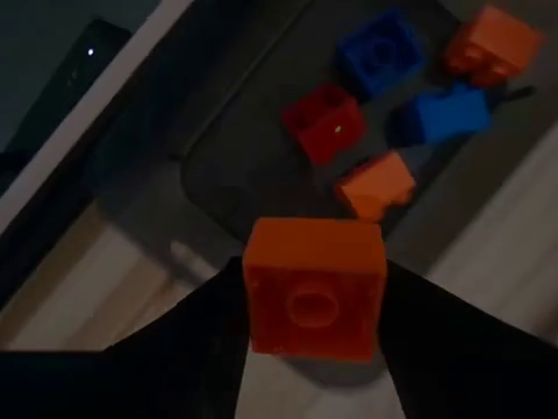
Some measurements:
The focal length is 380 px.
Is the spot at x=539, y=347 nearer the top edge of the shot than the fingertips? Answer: No.
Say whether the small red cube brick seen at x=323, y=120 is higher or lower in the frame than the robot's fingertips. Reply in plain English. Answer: In the frame, the small red cube brick seen at x=323, y=120 appears higher than the robot's fingertips.
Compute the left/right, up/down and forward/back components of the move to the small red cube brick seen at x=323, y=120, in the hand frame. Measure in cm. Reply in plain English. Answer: 0.9 centimeters right, 3.6 centimeters up and 8.4 centimeters forward in the gripper frame.
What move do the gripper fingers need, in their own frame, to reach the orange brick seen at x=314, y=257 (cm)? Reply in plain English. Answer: 0.2 centimeters left, 1.6 centimeters up and 1.7 centimeters back in the hand's frame.
